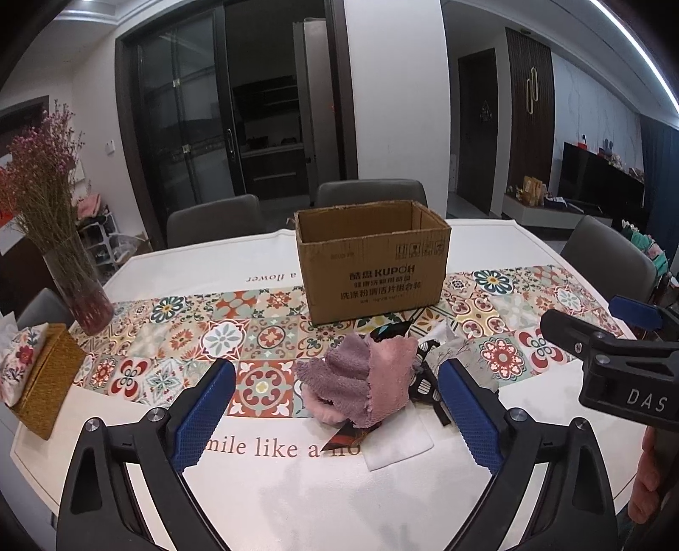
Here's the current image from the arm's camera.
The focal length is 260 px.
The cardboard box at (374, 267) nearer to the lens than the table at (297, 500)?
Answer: No.
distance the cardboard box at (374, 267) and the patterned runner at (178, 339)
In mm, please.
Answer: 381 mm
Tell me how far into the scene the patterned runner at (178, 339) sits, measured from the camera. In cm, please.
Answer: 42.6 cm from the camera.
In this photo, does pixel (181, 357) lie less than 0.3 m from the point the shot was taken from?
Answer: No.
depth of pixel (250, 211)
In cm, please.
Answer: About 78.9 cm from the camera.
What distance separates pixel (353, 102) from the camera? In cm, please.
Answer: About 119.3 cm.
